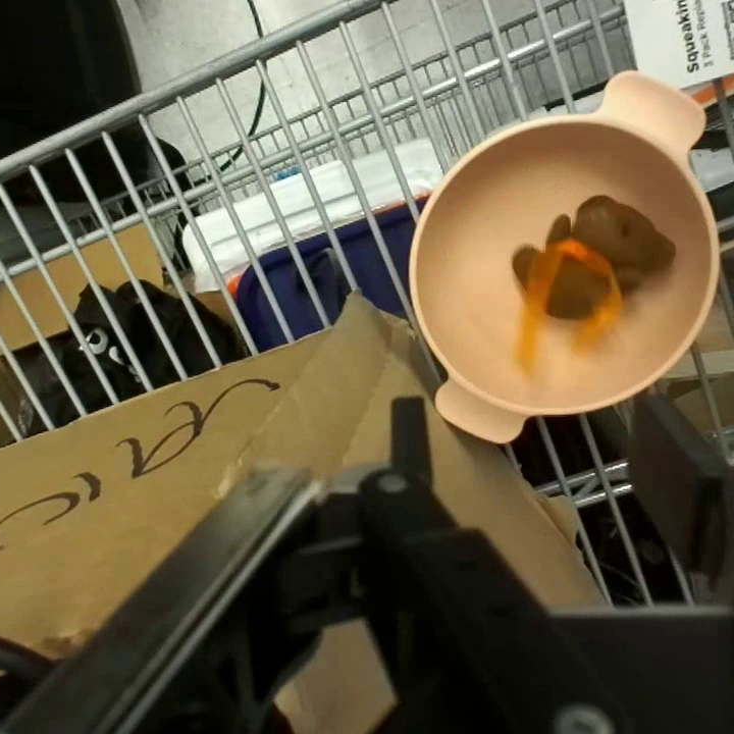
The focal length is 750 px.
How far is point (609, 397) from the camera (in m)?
0.313
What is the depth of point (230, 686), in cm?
8.9
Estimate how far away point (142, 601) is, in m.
0.094
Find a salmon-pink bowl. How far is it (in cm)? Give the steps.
Location: (564, 159)
Edges: (414, 309), (709, 207)
Size in the image = sqrt((709 - 414)^2 + (309 - 207)^2) = 312 px
True size ≈ 11.9 cm
Depth = focal length * true size / size in the image = 750 * 11.9 / 312 = 28.6 cm
